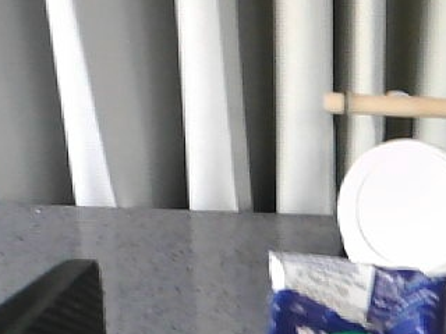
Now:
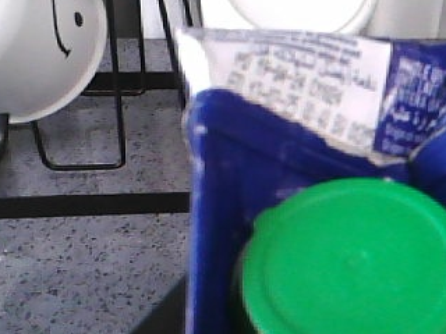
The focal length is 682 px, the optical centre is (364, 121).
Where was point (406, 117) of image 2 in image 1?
moved
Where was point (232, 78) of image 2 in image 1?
moved
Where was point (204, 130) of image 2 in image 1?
moved
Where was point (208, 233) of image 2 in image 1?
on the gripper
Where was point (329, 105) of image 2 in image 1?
moved
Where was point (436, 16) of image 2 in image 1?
out of view
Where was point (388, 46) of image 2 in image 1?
moved
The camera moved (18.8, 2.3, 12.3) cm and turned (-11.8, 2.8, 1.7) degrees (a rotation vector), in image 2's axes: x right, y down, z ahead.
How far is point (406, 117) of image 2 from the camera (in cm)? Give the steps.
Same point in image 1: it moved, so can't triangulate
Depth ≈ 9.8 cm
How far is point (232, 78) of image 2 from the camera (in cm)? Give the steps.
Same point in image 1: it moved, so can't triangulate
Depth ≈ 9.2 cm
